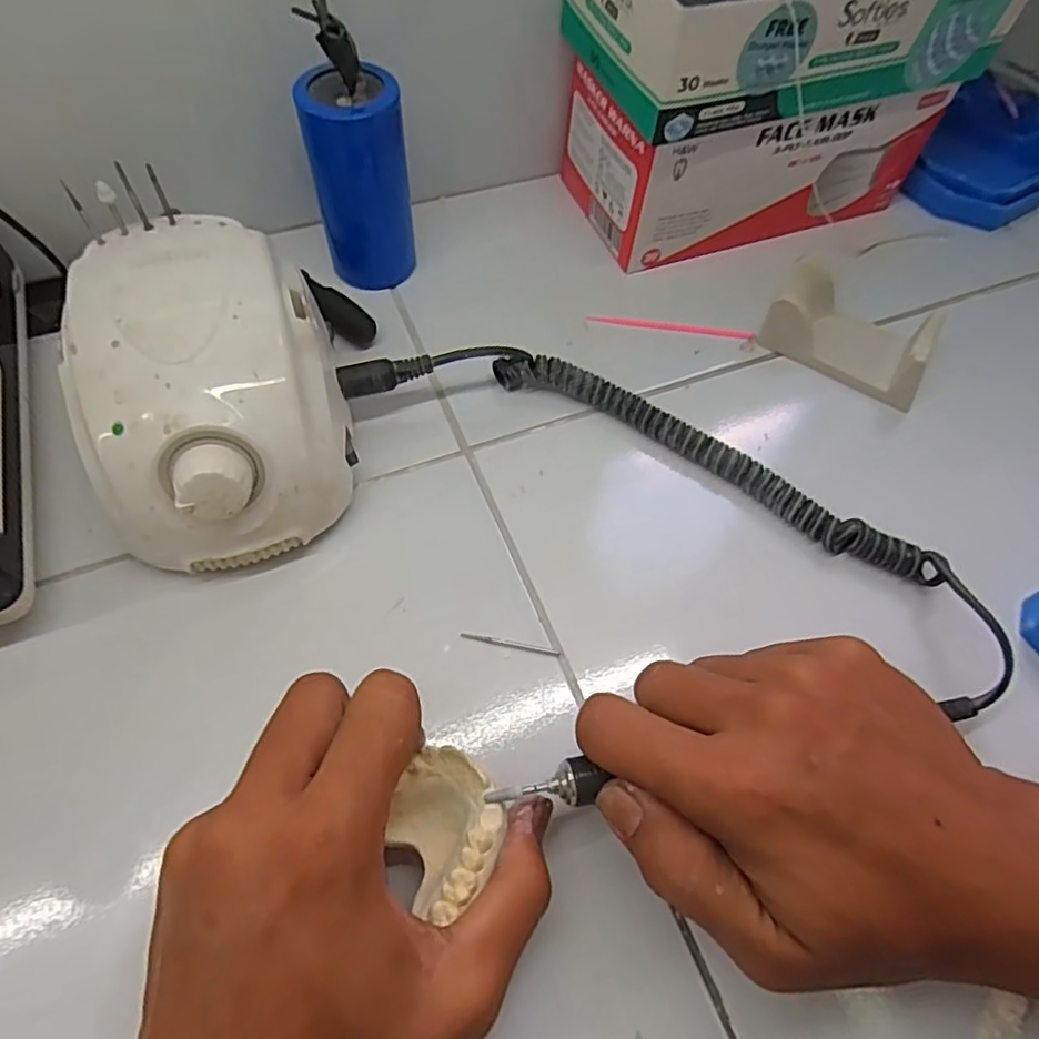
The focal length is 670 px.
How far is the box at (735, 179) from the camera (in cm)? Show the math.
Opposite edges: (569, 89), (943, 114)
Actual span ~ 22.9 cm
Apparent span = sqrt((943 - 569)**2 + (114 - 89)**2) = 375 px
Depth = focal length * actual span / apparent span = 670 * 22.9 / 375 = 40.9 cm
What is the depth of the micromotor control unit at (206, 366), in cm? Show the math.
Opposite edges: (149, 165), (253, 565)
Actual span ~ 18.5 cm
Apparent span = sqrt((253 - 149)**2 + (565 - 165)**2) = 413 px
Depth = focal length * actual span / apparent span = 670 * 18.5 / 413 = 30.0 cm
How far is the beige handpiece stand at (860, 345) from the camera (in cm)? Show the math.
Opposite edges: (772, 302), (924, 372)
Actual span ~ 9.4 cm
Apparent span = sqrt((924 - 772)**2 + (372 - 302)**2) = 167 px
Depth = focal length * actual span / apparent span = 670 * 9.4 / 167 = 37.7 cm
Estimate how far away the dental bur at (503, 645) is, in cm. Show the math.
Opposite edges: (459, 635), (559, 654)
Actual span ~ 4.4 cm
Apparent span = sqrt((559 - 459)**2 + (654 - 635)**2) = 102 px
Depth = focal length * actual span / apparent span = 670 * 4.4 / 102 = 28.9 cm
